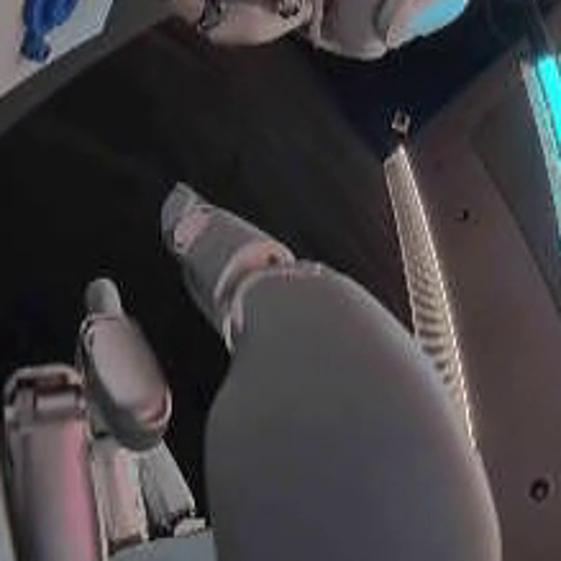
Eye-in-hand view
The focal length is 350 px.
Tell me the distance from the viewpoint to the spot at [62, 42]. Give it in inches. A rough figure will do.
11
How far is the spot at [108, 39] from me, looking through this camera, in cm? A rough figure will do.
41
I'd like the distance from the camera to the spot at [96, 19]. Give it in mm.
327
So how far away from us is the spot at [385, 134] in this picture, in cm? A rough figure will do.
296
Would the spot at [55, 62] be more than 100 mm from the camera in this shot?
Yep
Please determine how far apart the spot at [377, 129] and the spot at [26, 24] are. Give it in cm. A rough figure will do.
306
